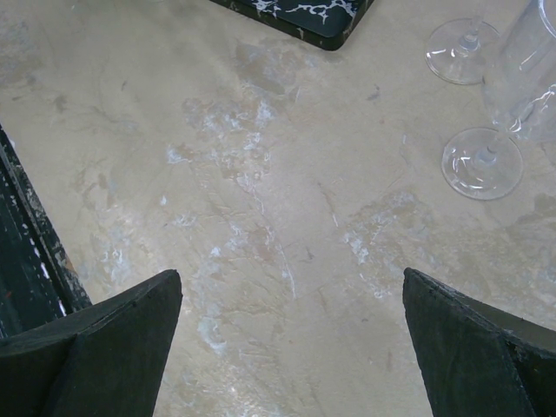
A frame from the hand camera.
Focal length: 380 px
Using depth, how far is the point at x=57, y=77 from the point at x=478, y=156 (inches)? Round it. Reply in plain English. Around 18 in.
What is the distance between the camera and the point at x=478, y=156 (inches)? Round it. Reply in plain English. 13 in.
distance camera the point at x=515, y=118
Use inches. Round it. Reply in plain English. 8 in or so.
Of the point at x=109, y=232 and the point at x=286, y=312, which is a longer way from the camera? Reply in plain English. I'd go with the point at x=109, y=232.
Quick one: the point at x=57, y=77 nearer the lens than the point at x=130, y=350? no
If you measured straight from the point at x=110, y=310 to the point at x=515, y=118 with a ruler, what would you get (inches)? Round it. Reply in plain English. About 9 in, straight-line.
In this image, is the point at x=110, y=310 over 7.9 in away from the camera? no
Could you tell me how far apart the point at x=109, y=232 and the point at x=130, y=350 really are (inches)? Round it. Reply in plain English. ~12 in
